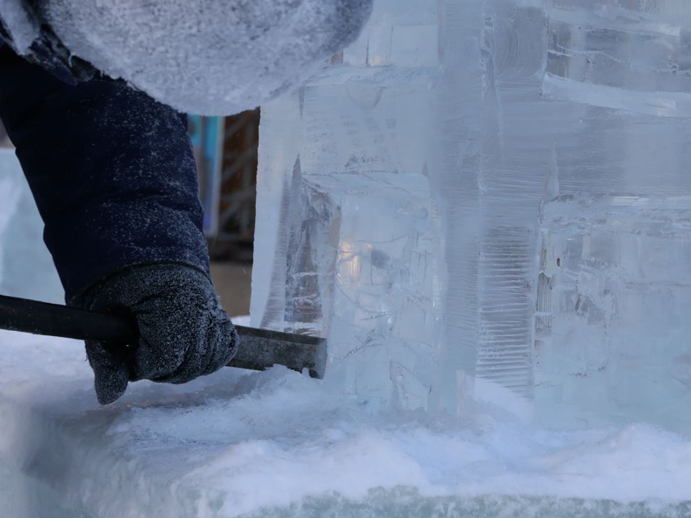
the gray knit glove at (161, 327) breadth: 12 cm
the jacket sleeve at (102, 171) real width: 15 cm
